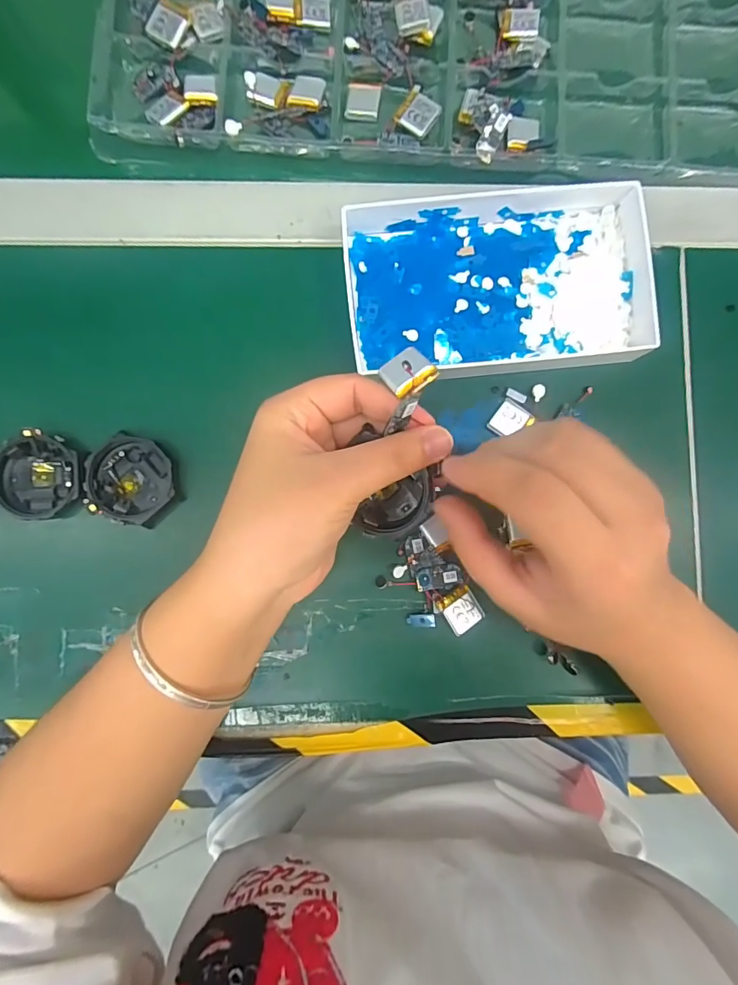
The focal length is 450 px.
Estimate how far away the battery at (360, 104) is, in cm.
28.7
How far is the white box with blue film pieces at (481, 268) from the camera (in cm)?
27.0
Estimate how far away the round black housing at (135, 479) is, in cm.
26.3
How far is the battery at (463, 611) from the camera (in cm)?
26.5
